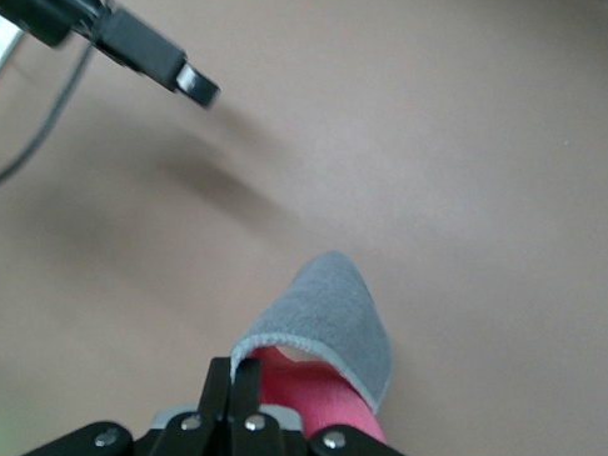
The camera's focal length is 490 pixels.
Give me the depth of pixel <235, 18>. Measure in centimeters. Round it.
around 64 centimeters
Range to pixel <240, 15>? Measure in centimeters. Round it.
around 64 centimeters
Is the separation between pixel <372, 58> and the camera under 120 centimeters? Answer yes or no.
yes
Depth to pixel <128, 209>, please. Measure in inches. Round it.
around 25 inches
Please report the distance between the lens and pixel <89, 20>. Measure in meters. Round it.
around 0.36 meters
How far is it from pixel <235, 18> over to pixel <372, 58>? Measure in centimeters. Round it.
around 20 centimeters
